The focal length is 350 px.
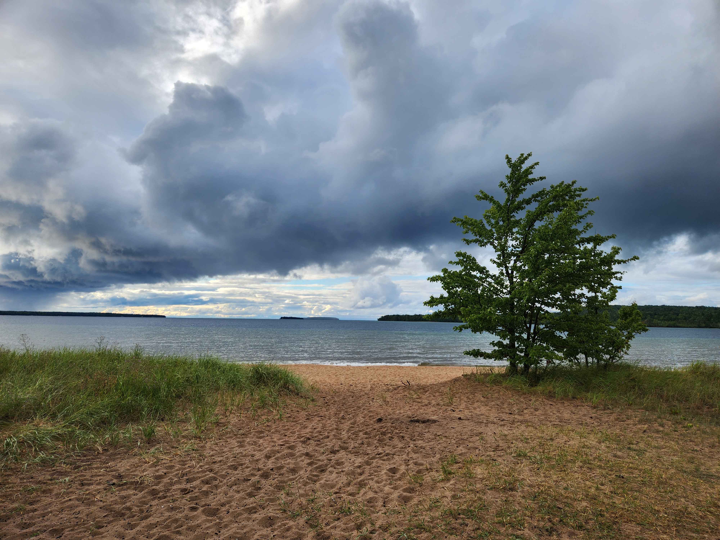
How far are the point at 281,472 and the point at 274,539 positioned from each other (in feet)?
5.85

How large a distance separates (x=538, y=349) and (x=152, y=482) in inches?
414

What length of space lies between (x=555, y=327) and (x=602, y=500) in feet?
27.1

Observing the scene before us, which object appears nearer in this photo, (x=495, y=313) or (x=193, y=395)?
(x=193, y=395)

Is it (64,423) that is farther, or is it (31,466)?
(64,423)

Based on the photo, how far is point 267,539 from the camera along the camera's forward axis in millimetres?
3773

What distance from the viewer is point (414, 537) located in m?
3.74

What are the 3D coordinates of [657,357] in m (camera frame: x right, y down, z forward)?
(31.09, 9.17, 36.09)

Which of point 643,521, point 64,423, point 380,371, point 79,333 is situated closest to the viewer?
point 643,521

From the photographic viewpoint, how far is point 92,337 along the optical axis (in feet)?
194

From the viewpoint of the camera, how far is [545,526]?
390 centimetres

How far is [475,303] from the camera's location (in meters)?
12.5

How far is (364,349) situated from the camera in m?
44.3

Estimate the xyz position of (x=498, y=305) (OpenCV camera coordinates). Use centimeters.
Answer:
(475, 121, 1185)

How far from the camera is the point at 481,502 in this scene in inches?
174

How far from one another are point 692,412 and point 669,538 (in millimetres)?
7825

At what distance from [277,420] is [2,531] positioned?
202 inches

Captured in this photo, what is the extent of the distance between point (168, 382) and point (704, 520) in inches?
417

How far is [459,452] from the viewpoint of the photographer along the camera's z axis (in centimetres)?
630

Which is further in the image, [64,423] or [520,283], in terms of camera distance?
[520,283]

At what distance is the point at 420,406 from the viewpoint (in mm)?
10047

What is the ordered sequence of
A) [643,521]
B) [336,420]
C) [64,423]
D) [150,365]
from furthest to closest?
[150,365] → [336,420] → [64,423] → [643,521]

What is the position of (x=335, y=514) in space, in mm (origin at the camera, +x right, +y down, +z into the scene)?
(-307, 3030, 4289)
